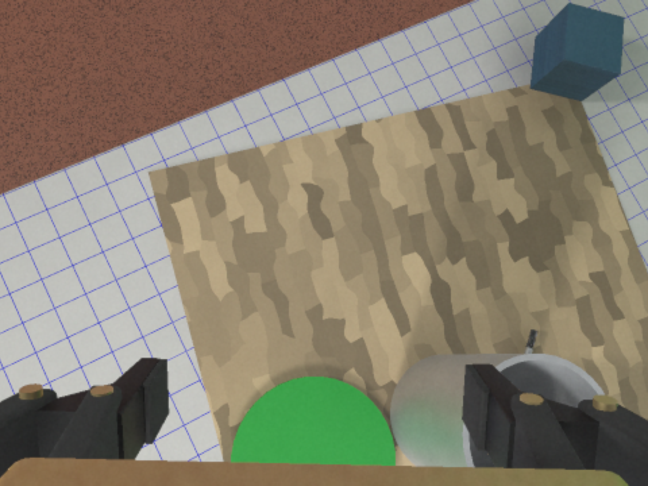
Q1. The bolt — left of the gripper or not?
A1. no

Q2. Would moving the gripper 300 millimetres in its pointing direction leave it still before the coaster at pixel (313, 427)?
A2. no

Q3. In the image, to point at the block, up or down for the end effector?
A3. up

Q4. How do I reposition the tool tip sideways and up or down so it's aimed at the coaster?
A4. 2 millimetres left / 112 millimetres down

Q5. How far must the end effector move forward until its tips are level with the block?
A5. approx. 267 millimetres

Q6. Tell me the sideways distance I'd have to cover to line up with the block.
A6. 174 millimetres right

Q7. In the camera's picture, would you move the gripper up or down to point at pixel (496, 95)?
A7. up

